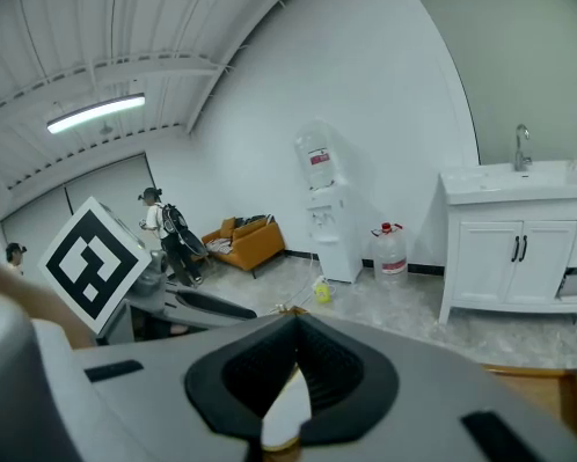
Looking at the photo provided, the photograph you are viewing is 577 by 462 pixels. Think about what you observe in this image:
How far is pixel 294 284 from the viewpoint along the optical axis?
1736 mm

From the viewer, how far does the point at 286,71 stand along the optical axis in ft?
4.116

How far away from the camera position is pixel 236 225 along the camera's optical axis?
2987mm

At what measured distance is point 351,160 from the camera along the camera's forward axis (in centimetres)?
125.1

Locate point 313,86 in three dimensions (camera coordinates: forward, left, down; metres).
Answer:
(1.174, -0.189, -1.180)

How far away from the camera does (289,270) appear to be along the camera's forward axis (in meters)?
2.047

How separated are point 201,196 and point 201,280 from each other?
5.809 feet

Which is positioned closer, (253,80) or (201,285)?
(253,80)

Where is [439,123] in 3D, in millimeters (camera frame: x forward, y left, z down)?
(728, -888, -644)

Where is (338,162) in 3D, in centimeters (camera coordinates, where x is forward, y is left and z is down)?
(133.6, -40.7, -55.9)

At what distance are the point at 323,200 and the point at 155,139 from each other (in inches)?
143.65

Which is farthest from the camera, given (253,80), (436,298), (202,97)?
(202,97)

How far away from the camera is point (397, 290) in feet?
3.795

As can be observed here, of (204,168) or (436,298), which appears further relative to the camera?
(204,168)

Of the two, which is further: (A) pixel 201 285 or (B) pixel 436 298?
(A) pixel 201 285

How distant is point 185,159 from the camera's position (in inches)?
125.53

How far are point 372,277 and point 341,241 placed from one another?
461 millimetres

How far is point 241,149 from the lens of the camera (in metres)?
2.177

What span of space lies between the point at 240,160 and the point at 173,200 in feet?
6.125

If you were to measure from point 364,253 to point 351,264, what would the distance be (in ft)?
0.702

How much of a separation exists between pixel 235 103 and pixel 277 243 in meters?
1.908

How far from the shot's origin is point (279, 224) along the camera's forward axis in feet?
7.411

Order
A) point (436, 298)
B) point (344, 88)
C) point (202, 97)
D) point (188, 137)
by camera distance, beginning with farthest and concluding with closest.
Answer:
point (188, 137) > point (202, 97) > point (344, 88) > point (436, 298)
